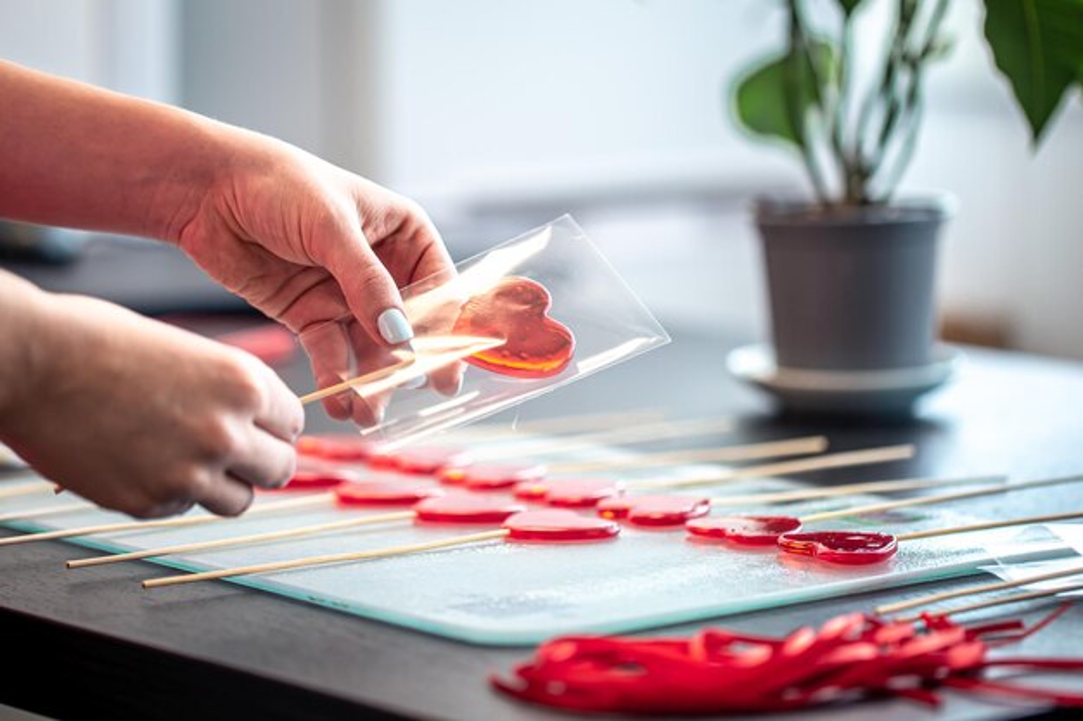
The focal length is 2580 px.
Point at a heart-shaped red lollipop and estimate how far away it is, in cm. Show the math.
Position in the image: (841, 545)
Endpoints: (779, 543), (897, 548)
Span in the image = √((897 - 779)² + (548 - 543)²) = 118 px
Real span ≈ 5.1 cm
Distance = focal length × real span / span in the image = 2580 × 5.1 / 118 = 111.5 cm
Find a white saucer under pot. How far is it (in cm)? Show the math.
Position in the image: (845, 382)
Endpoints: (730, 372), (945, 382)
Span in the image = √((945 - 730)² + (382 - 372)²) = 215 px
Real span ≈ 12.5 cm
Distance = focal length × real span / span in the image = 2580 × 12.5 / 215 = 150.0 cm
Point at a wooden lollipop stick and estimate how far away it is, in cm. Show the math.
Position in the image: (327, 561)
Endpoints: (144, 585), (507, 533)
Span in the image = √((507 - 144)² + (585 - 533)²) = 367 px
Real span ≈ 16.0 cm
Distance = focal length × real span / span in the image = 2580 × 16.0 / 367 = 112.5 cm
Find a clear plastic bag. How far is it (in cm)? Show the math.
Position in the image: (478, 341)
Endpoints: (326, 400), (627, 286)
Span in the image = √((627 - 326)² + (400 - 286)²) = 322 px
Real span ≈ 14.8 cm
Distance = focal length × real span / span in the image = 2580 × 14.8 / 322 = 118.6 cm
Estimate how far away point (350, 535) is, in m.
1.18
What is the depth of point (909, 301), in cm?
150.4
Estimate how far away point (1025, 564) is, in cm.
111.4
